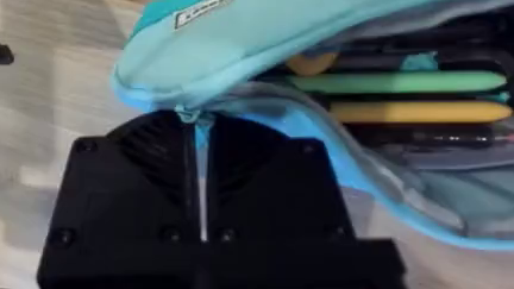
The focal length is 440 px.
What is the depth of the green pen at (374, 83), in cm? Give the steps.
Actual size ≈ 9.9 cm
Edges: (294, 85), (506, 80)
Size in pixels = sqrt((506 - 294)^2 + (85 - 80)^2) = 212 px
Depth = focal length * actual size / size in pixels = 440 * 9.9 / 212 = 20.5 cm
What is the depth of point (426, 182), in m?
0.210
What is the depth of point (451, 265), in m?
0.243
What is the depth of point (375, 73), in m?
0.220
